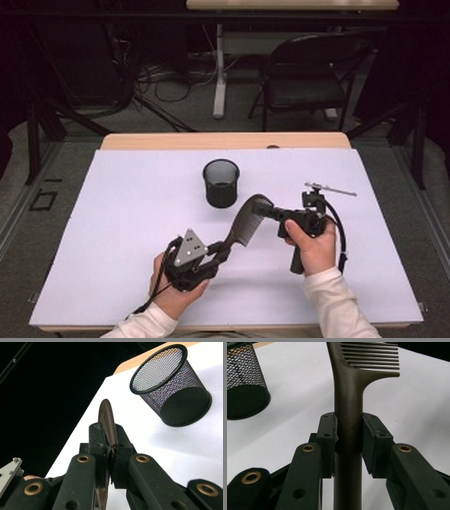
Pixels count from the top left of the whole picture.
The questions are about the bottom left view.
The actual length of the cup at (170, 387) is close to 126 mm.
